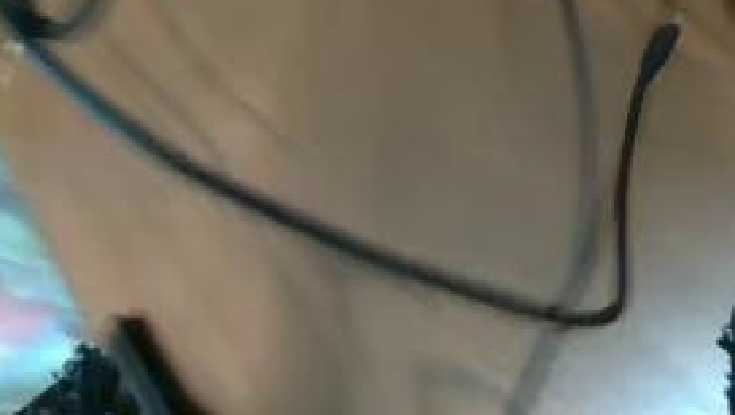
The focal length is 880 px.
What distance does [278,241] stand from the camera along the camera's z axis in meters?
0.583

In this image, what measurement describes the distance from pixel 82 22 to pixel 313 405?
1.406 ft

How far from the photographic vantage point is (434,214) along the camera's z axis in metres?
0.491

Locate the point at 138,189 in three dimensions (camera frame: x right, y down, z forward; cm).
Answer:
(-18.0, -1.6, 70.1)

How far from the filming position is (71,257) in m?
0.773

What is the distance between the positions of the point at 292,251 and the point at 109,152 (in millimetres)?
246

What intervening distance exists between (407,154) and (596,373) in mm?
161

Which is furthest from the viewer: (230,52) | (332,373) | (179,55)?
(179,55)

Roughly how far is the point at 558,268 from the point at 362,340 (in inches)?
5.62

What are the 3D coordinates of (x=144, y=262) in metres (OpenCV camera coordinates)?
(-0.172, 0.041, 0.694)

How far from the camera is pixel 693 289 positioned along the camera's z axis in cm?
38.7

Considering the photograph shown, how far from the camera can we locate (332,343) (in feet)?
1.786

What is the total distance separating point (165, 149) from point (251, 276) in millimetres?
143

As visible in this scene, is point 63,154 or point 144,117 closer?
point 144,117

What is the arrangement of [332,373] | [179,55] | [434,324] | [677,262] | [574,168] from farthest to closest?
[179,55] → [332,373] → [434,324] → [574,168] → [677,262]

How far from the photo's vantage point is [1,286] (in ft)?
3.614

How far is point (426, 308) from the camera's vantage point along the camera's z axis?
1.617ft

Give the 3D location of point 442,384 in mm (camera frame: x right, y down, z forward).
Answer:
(41, 93, 485)

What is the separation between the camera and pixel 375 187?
523 millimetres

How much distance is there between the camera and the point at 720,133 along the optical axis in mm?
377

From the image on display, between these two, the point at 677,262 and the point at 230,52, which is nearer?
the point at 677,262

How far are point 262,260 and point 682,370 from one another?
293 millimetres

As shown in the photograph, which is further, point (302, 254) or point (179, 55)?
point (179, 55)
